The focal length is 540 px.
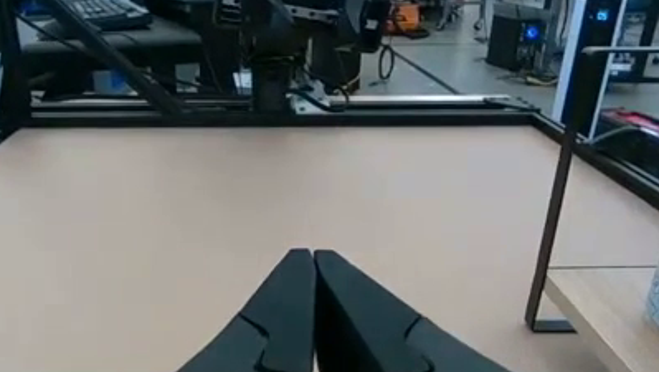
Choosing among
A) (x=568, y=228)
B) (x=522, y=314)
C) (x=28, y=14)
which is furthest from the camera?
(x=28, y=14)

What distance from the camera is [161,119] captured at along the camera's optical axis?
0.772m

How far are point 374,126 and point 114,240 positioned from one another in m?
0.458

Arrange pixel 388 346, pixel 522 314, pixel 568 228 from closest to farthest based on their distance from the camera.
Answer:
pixel 388 346 → pixel 522 314 → pixel 568 228

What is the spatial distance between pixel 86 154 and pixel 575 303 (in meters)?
0.588

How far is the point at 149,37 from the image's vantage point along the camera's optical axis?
1.225 m

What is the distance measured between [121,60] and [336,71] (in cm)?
31.6

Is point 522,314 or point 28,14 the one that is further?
point 28,14

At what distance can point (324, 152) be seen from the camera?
70.5 centimetres

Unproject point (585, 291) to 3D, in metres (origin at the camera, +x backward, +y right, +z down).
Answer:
(-0.326, 0.145, 0.060)

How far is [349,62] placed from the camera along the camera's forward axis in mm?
634

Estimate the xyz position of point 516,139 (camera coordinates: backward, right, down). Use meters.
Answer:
(-0.779, 0.255, -0.064)

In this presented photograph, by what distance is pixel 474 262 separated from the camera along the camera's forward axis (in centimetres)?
46.8

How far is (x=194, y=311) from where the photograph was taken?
15.11 inches

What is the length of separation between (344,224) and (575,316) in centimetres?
24.7

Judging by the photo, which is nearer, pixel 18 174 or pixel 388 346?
pixel 388 346

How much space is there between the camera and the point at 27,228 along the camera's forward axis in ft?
1.577

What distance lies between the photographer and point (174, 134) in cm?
75.9

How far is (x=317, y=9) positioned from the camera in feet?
1.990

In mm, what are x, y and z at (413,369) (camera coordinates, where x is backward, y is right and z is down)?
(-62, 9, 21)

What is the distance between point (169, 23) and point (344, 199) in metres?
1.005

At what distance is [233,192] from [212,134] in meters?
0.215

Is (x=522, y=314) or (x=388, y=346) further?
(x=522, y=314)
